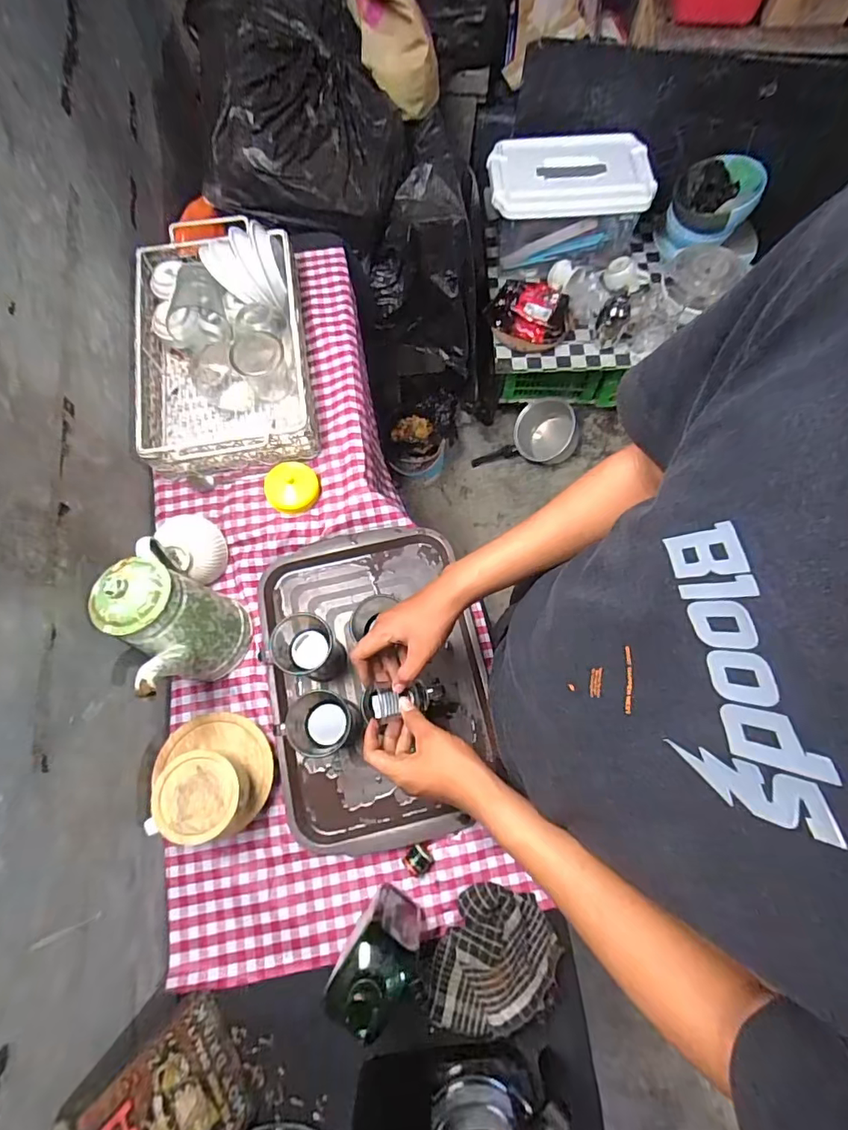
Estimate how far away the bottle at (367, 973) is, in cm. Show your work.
Endpoints: (415, 902), (342, 1027)
Physical span: about 15.3 cm
Apparent span = sqrt((415 - 342)^2 + (1027 - 902)^2) = 145 px
Focal length: about 510 px
Distance from the camera = focal length * physical span / apparent span = 510 * 15.3 / 145 = 53.8 cm
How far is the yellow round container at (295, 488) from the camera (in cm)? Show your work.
Endpoints: (263, 488), (321, 488)
Physical span: about 9.0 cm
Apparent span = 321 - 263 = 58 px
Distance from the camera = focal length * physical span / apparent span = 510 * 9.0 / 58 = 79.1 cm
